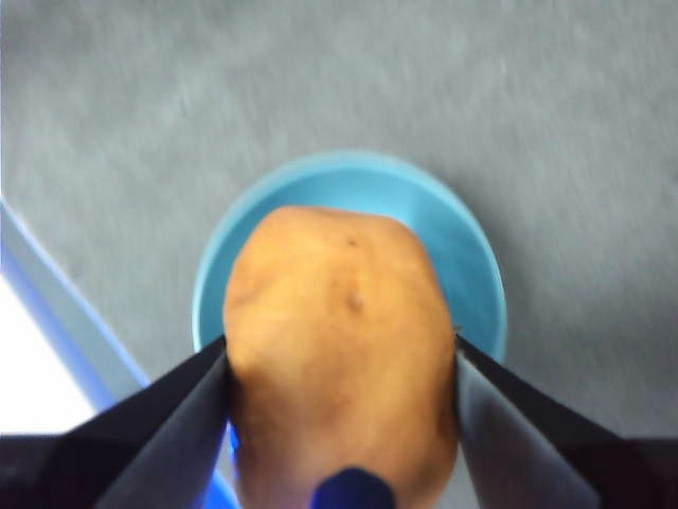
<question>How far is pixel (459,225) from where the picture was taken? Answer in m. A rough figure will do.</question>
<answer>0.19 meters.</answer>
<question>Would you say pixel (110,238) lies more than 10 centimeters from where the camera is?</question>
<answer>Yep.</answer>
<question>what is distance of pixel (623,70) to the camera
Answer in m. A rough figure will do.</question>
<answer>0.24 meters.</answer>
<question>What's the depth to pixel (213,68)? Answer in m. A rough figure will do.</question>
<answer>0.28 meters.</answer>
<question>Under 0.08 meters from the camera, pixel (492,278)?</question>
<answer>Nope.</answer>
